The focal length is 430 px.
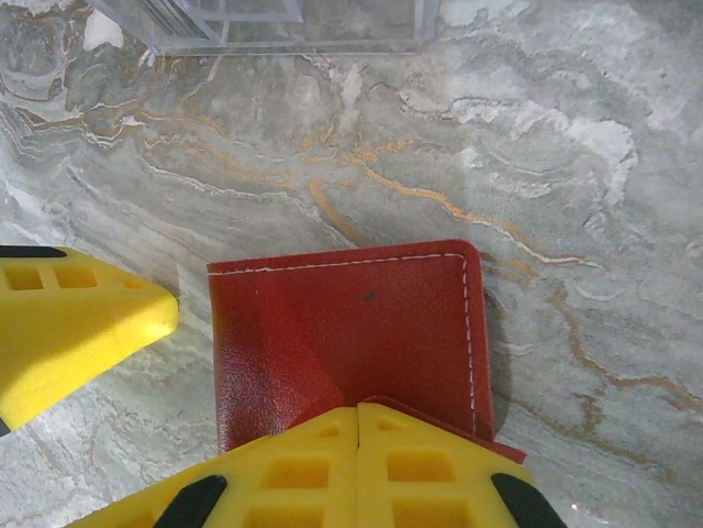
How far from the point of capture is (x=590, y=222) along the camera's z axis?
0.090m

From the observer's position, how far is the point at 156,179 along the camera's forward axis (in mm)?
145

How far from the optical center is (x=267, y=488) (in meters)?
0.062

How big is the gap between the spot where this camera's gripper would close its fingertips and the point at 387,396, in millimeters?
10

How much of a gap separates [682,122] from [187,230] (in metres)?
0.132

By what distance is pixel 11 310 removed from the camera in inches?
4.28

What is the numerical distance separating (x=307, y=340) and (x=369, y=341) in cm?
1.9

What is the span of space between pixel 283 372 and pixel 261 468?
0.048 m

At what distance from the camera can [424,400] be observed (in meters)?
0.095

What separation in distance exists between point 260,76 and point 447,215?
6.8 cm

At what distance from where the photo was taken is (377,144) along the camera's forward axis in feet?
0.359

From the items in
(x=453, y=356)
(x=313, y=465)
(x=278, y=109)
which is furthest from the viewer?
(x=278, y=109)

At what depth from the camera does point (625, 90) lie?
0.281ft

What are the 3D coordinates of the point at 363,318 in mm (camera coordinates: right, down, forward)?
(2, 13, 103)

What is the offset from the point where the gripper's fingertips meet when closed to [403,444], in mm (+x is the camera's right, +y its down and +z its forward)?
(8, -5, -21)

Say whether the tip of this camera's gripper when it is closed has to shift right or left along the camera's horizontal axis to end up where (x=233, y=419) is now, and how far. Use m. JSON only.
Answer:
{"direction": "left", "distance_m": 0.036}

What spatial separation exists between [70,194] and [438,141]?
0.144 meters

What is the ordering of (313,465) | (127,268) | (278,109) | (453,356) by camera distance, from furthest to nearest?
(127,268) > (278,109) > (453,356) > (313,465)

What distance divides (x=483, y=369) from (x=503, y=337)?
1.2 cm

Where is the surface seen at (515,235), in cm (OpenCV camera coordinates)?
(3.7, -0.6, 9.6)

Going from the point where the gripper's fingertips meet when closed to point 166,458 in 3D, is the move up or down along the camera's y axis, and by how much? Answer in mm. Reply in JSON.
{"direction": "down", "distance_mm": 33}

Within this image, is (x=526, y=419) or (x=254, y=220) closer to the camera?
(x=526, y=419)

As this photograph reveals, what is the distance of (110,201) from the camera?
0.510ft

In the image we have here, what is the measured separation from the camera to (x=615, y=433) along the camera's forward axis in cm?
9.0

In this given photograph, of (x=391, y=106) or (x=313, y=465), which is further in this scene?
(x=391, y=106)

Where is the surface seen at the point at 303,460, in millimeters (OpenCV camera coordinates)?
(-8, 33, 72)
